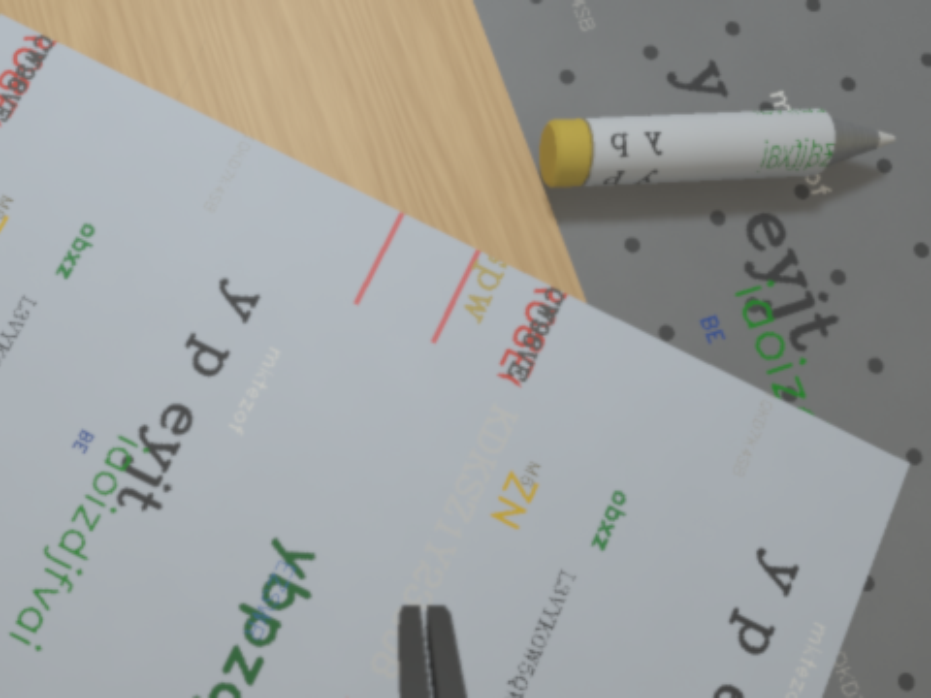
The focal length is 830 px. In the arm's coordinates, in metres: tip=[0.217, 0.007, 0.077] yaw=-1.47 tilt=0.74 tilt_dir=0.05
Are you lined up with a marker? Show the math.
Marker: at (699, 146)
Spot straight below the gripper: (372, 557)
Offset right in the picture ~ 0.081 m
Offset up in the picture ~ 0.098 m
Picture right, in the arm's axes = (cos(yaw), sin(yaw)) = (cos(-1.47), sin(-1.47)) = (0.101, -0.995)
Picture up, in the arm's axes = (-sin(yaw), cos(yaw)) = (0.995, 0.101)
Move = offset right * picture right + offset up * picture up = 0.081 * (0.101, -0.995) + 0.098 * (0.995, 0.101) = (0.106, -0.071) m
Goal = tip + move = (0.217, 0.007) + (0.106, -0.071) = (0.323, -0.064) m
Length of the move = sqrt(0.106**2 + (-0.071)**2) = 0.128 m
Lined up (within 0.02 m)? 0.128 >= 0.02, so no
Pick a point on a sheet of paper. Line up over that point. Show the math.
Sheet of paper: at (212, 419)
Spot straight below the gripper: (372, 557)
Offset right in the picture ~ -0.039 m
Offset up in the picture ~ 0.034 m
Picture right, in the arm's axes = (cos(yaw), sin(yaw)) = (cos(-1.47), sin(-1.47)) = (0.101, -0.995)
Picture up, in the arm's axes = (-sin(yaw), cos(yaw)) = (0.995, 0.101)
Move = offset right * picture right + offset up * picture up = -0.039 * (0.101, -0.995) + 0.034 * (0.995, 0.101) = (0.030, 0.042) m
Goal = tip + move = (0.217, 0.007) + (0.030, 0.042) = (0.247, 0.049) m
Length of the move = sqrt(0.030**2 + 0.042**2) = 0.052 m
Lined up before the move (within 0.02 m)? 0.052 >= 0.02, so no
